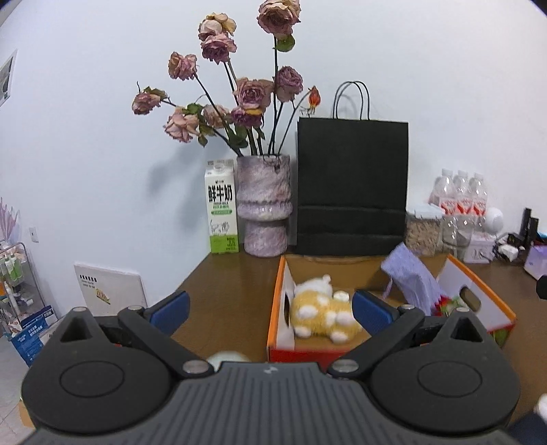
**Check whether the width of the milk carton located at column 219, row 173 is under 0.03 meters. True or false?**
false

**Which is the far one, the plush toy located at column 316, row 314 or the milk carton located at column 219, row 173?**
The milk carton is further.

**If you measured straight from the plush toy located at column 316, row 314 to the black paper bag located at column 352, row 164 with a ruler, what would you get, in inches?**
roughly 13.9 inches

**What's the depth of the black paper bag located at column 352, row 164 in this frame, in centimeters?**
Close to 53.3 centimeters.

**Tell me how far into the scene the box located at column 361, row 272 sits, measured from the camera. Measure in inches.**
Its depth is about 17.2 inches.

